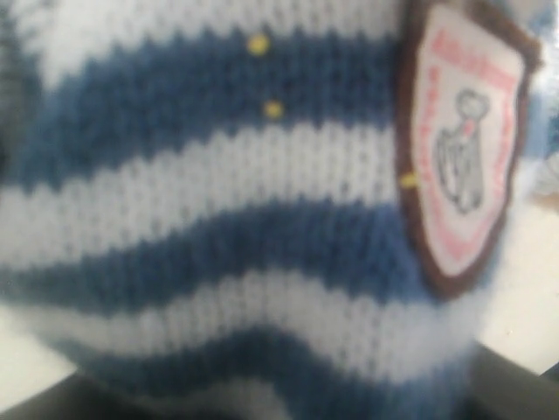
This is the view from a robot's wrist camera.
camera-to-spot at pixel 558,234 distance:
249 millimetres.
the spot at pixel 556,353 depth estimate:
277 millimetres.
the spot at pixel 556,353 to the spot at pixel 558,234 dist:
85 millimetres.
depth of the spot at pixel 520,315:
263 millimetres.
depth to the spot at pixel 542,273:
256 millimetres.
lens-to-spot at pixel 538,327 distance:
268 millimetres.
